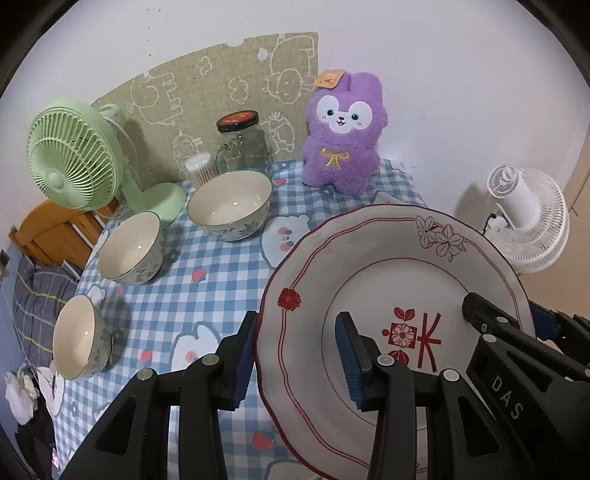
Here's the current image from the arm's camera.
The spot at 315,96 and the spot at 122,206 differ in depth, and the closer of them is the spot at 315,96.
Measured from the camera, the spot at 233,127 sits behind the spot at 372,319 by 17.1 cm.
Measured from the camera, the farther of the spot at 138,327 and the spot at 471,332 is the spot at 138,327.
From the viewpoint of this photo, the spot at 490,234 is 42.4 cm away.
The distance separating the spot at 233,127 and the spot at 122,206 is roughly 38.4 cm.
